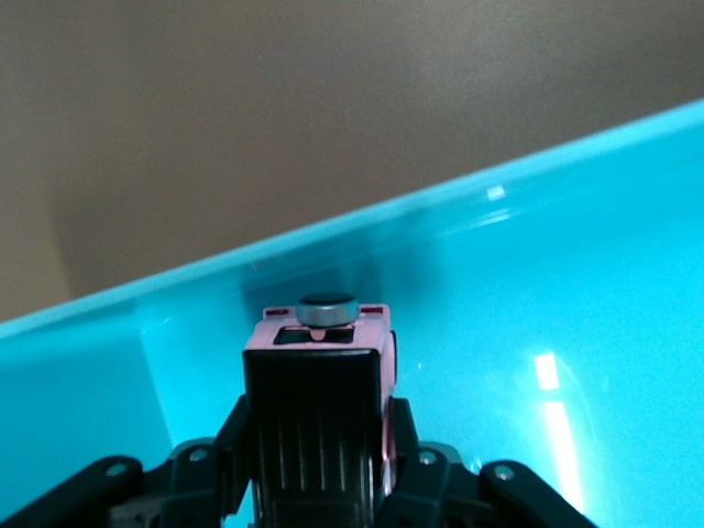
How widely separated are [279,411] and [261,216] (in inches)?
4.03

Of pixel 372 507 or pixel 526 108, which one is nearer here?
pixel 372 507

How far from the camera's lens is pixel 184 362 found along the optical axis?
0.23 metres

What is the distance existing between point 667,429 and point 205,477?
0.645ft

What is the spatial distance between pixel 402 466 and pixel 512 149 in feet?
0.48

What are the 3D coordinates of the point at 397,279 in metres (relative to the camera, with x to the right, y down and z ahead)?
(0.021, 0.007, 0.204)

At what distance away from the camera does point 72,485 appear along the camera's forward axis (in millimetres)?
103

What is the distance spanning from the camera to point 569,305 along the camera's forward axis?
0.19m

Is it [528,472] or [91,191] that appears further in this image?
[91,191]

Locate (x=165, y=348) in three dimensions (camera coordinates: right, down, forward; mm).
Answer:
(-102, 44, 228)

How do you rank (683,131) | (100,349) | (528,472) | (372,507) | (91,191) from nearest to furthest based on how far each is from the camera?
(528,472)
(372,507)
(683,131)
(100,349)
(91,191)

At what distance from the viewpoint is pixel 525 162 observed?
0.629 ft

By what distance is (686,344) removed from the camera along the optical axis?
0.18m

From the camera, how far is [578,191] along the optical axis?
0.19m

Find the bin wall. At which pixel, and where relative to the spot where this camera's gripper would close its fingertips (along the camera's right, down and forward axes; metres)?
(440, 253), offset (0.051, -0.065, 0.036)

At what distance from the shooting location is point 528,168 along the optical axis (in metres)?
0.19

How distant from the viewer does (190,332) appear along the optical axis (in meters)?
0.23

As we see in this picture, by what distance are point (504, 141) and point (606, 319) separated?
93 mm
